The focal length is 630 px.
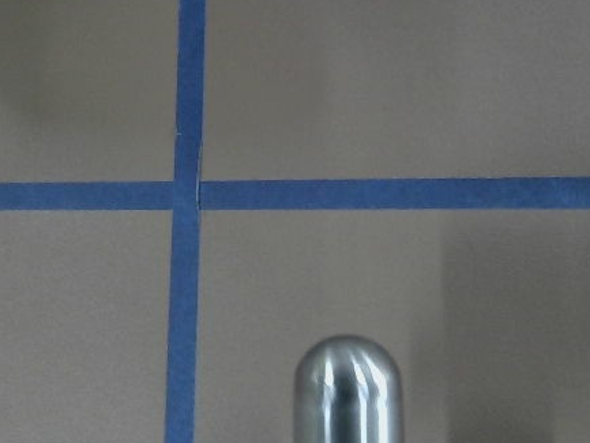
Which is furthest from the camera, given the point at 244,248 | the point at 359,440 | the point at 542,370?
the point at 244,248

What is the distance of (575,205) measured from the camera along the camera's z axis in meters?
0.190

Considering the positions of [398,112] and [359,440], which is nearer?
[359,440]

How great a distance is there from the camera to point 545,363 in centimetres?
18.8

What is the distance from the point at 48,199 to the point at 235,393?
0.093 metres

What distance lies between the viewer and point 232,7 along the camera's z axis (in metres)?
0.216

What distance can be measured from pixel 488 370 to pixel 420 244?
0.042 m

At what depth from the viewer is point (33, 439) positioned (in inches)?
8.54

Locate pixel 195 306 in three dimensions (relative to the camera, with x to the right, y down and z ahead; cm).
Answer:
(-3.3, 2.8, 21.0)

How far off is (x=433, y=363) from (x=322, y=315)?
0.037 m

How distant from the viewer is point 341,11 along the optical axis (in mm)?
208

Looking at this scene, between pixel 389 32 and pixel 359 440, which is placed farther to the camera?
pixel 389 32

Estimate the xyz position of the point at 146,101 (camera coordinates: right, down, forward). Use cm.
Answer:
(-5.1, -4.2, 21.9)

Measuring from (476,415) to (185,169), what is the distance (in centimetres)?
12.0

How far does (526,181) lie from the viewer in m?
0.193

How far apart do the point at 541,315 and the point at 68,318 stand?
0.502 feet

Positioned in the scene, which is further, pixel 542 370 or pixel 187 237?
pixel 187 237

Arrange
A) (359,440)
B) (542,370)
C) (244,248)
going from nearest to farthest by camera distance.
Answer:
(359,440)
(542,370)
(244,248)

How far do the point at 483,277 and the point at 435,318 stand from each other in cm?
1.9

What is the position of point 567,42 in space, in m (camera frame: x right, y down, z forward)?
(0.085, -0.056, 0.194)

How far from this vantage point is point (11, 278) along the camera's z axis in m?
0.223

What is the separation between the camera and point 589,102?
0.192 meters

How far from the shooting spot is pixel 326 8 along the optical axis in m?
0.209
